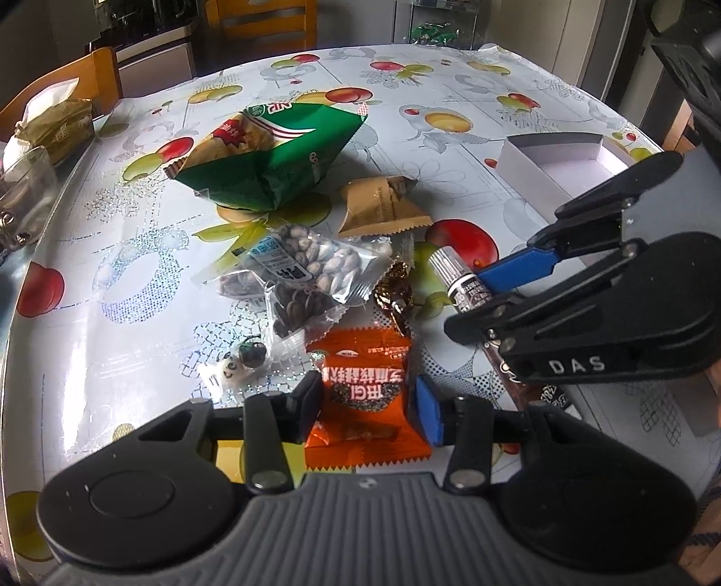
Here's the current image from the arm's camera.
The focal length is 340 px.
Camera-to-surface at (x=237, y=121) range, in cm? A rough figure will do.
19 centimetres
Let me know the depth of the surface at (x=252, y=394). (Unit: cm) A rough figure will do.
17 centimetres
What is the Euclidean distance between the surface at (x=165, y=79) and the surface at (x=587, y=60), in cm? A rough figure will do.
249 centimetres
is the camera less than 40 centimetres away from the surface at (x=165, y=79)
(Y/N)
N
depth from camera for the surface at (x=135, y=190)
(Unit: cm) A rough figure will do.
27 centimetres
